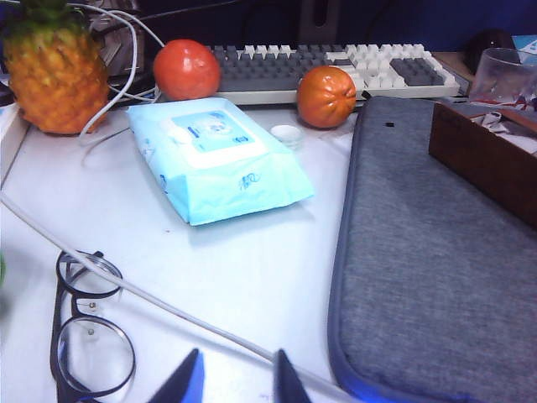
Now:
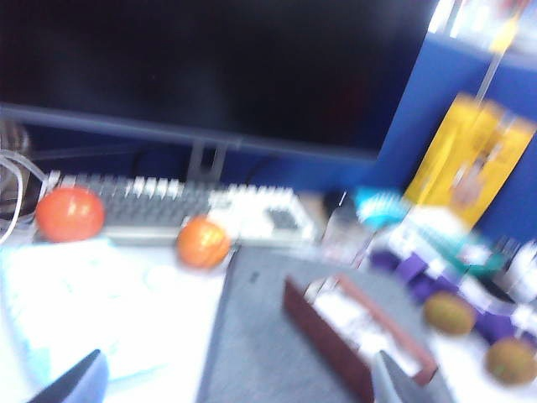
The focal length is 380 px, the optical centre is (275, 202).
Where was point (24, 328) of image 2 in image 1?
[159, 166]
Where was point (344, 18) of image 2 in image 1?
out of view
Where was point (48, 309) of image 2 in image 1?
[178, 149]
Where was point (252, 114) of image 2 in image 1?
out of view
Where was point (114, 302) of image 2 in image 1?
[241, 144]
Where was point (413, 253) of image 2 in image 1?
out of view
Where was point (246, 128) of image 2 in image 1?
out of view
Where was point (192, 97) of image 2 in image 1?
out of view
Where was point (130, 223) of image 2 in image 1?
[246, 84]
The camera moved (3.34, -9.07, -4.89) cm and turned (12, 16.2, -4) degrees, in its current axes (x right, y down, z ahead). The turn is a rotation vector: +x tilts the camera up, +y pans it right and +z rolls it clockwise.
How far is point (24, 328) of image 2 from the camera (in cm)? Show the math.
Same point in image 1: (159, 166)
Lens distortion: small
With the camera's turn undone = (159, 166) rotated by (-12, -16.2, 4) degrees = (27, 234)
Parallax in y = 234 − 328 = -94 px
Pixels from centre = 234 − 202 = 32 px
Depth = (focal length × move down − pixels from centre × move ahead) ÷ parallax = (380 × (-9.07) − 32 × (-4.89)) ÷ (-94) = (-3446.6 − (-156.48)) ÷ (-94) = -3290.12 ÷ (-94) = 35.0 cm
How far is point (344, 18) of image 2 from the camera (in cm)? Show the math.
Same point in image 1: out of view, so can't triangulate
Depth by eye ≈ 57.6 cm
